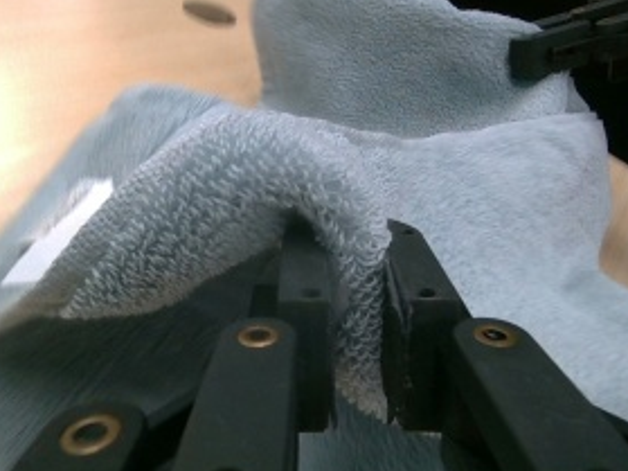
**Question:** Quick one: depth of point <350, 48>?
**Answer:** 26.9 centimeters

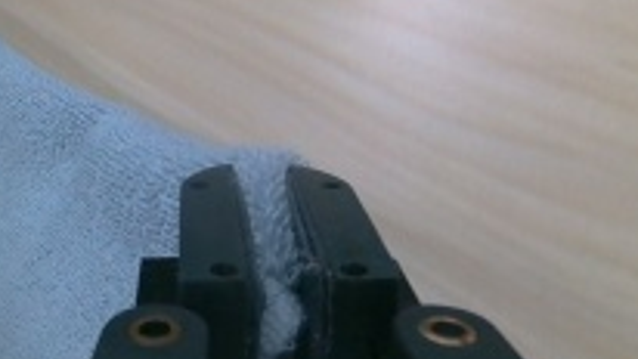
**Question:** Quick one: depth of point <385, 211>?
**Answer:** 23.4 centimeters

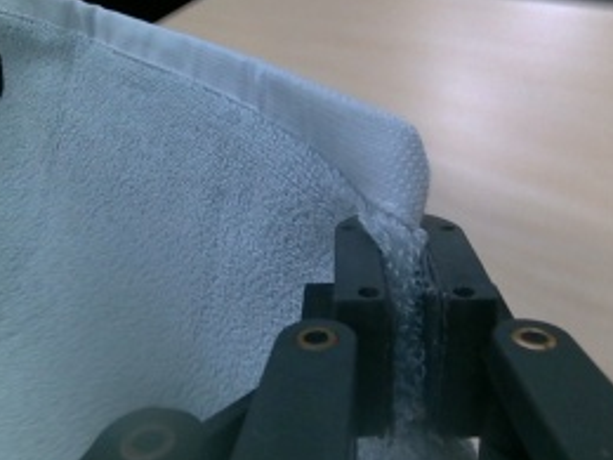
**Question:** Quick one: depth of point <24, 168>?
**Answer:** 25.2 centimeters

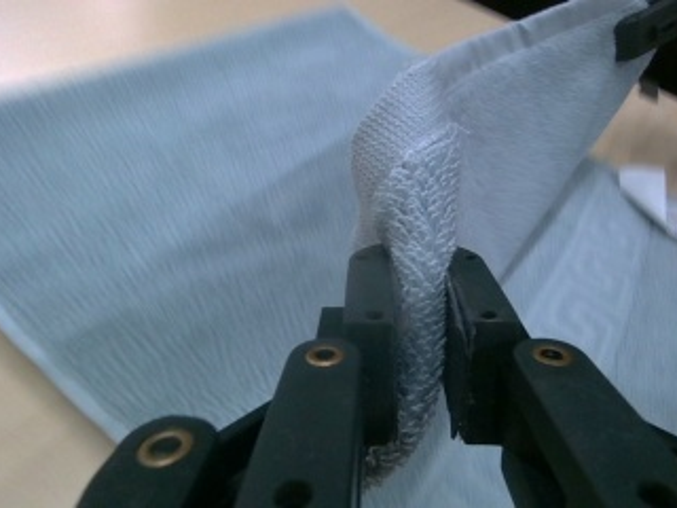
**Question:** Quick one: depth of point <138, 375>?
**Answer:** 18.1 centimeters

